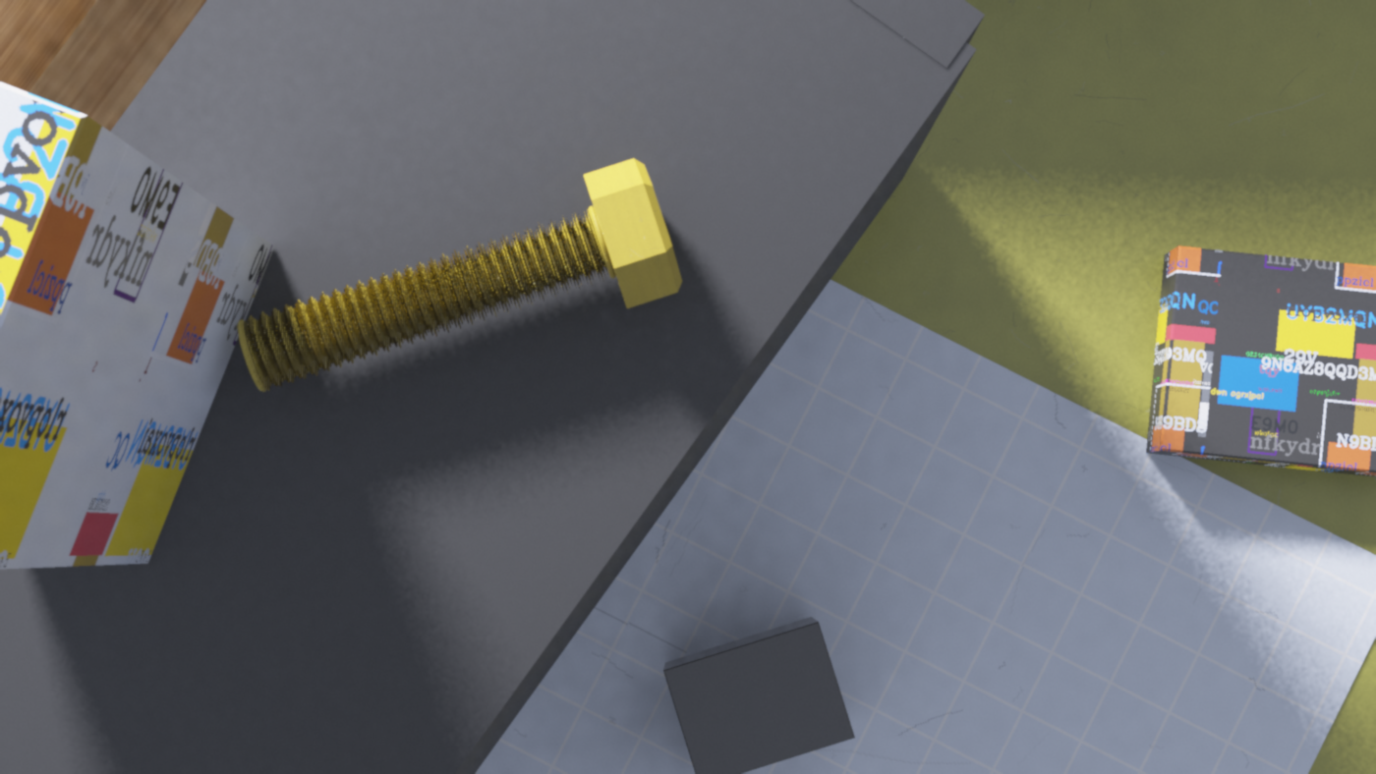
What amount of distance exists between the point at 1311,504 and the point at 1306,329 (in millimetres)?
67

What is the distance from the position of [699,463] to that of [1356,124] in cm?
26.4

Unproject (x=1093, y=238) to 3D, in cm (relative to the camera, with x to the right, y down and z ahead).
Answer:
(14.4, -5.3, 89.4)

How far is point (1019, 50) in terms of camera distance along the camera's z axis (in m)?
0.898

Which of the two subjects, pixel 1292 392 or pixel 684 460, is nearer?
pixel 684 460

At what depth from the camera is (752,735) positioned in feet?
2.720

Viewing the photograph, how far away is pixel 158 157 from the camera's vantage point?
657 mm

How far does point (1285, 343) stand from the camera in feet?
2.828

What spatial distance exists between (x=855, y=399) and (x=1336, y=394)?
165 millimetres

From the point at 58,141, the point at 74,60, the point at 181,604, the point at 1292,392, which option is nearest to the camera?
the point at 58,141

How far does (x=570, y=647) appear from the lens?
88.4 cm

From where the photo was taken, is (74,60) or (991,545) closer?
(74,60)

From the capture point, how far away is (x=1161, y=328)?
882 mm

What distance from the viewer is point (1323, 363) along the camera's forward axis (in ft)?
2.826

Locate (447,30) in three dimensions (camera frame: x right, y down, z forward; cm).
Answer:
(-6.3, -9.3, 65.8)

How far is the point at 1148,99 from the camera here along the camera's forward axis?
89.7cm

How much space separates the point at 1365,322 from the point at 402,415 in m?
0.373
